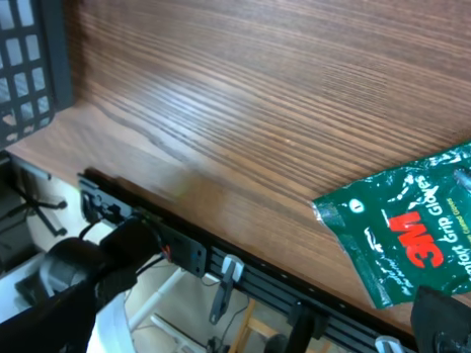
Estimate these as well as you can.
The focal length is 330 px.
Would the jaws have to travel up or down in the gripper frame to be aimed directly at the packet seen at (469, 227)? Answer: down
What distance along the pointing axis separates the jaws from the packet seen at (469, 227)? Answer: around 6.1 in
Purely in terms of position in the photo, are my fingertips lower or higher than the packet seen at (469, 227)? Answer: lower
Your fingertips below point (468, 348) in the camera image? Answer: no
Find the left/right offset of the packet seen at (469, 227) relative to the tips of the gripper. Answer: 6.8 in to the right
